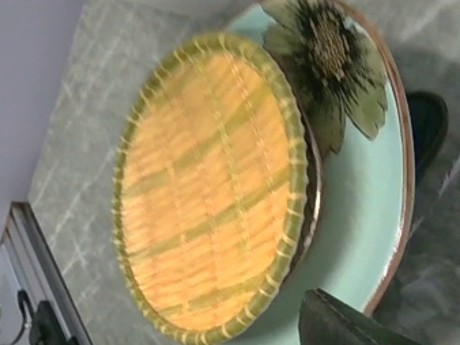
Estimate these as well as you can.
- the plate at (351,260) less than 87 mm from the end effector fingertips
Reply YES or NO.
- NO
